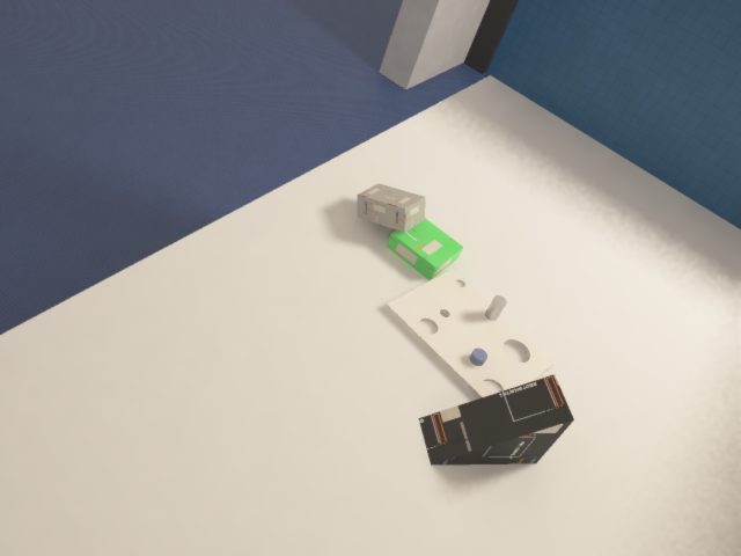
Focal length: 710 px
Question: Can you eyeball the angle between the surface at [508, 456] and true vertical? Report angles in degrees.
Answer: Around 0°.

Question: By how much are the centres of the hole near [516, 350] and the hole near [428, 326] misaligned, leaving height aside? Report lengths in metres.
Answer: Around 0.128 meters.

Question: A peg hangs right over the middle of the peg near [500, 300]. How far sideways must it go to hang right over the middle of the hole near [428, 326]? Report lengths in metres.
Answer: Around 0.107 meters.

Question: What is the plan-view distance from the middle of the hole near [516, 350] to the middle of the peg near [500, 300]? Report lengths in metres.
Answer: Around 0.065 meters.

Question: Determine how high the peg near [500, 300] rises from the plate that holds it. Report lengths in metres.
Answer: Around 0.033 meters.

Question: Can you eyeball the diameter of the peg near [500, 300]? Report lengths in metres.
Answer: Around 0.019 meters.

